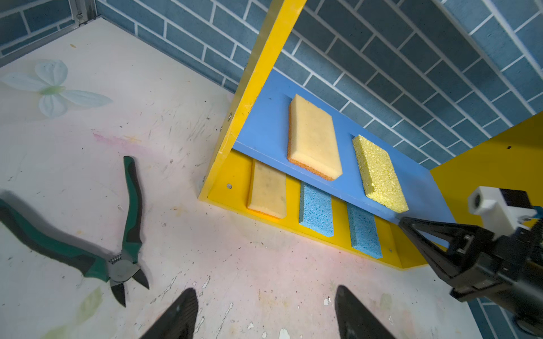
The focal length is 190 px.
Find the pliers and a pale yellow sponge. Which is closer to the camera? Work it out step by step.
Pliers: at (117, 269), depth ≈ 21.3 cm
Pale yellow sponge: at (379, 179), depth ≈ 29.4 cm
Comparison: 21.3 < 29.4
Closer to the camera: pliers
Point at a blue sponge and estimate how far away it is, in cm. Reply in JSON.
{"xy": [315, 200], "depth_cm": 40.4}
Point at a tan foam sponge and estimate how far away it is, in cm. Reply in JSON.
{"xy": [314, 153], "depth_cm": 23.0}
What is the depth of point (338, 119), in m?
0.362
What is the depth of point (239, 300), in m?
0.270
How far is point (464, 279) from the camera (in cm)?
19.7
